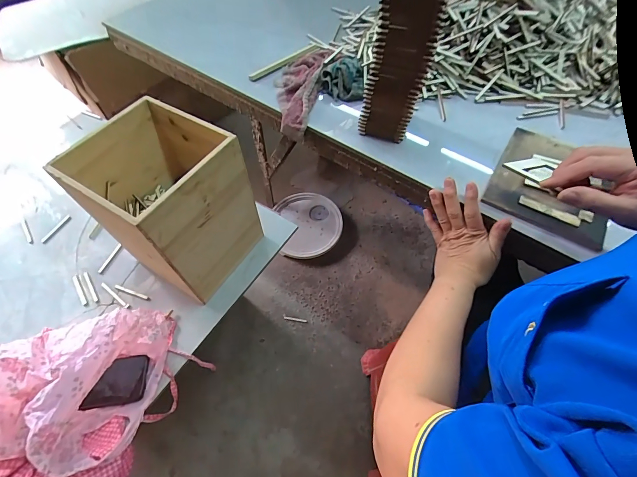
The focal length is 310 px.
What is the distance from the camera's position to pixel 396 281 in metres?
1.163

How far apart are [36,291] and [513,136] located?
96.8cm

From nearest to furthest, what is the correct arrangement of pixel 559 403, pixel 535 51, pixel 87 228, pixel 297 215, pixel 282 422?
pixel 559 403 → pixel 535 51 → pixel 87 228 → pixel 282 422 → pixel 297 215

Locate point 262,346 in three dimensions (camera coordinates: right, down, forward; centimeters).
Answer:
(-18.4, 35.6, 103.7)

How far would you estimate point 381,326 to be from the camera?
1.068 metres

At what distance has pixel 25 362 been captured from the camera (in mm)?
467

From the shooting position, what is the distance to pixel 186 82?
0.733m

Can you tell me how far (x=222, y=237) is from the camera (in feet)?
1.917

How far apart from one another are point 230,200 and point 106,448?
1.389 feet

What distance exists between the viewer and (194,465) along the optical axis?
87.1cm

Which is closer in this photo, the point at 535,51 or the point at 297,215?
the point at 535,51

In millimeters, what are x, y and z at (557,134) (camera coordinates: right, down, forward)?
(417, -182, 550)

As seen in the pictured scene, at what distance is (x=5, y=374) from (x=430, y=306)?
0.611m

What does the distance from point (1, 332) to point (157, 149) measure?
1.528 ft

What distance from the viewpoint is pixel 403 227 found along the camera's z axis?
1.295 m

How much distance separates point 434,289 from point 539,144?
32.4cm

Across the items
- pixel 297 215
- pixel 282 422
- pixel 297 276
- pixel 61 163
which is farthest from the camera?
pixel 297 215

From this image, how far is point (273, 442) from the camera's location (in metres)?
0.902

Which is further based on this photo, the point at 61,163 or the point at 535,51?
the point at 535,51

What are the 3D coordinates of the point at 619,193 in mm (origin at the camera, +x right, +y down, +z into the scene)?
(302, -45, 316)

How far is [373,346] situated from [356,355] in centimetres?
6.4

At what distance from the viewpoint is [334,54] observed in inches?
25.40
